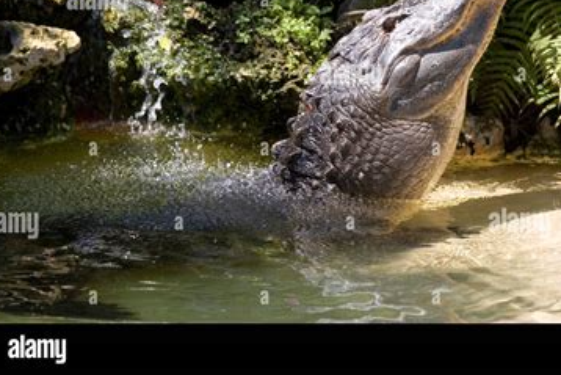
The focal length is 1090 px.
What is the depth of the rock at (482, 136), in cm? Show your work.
Opposite edges: (460, 132), (504, 132)
Physical span ≈ 27.9 cm
Apparent span = 504 - 460 = 44 px
Distance from the camera = focal length · physical span / apparent span = 1090 · 27.9 / 44 = 691.2 cm
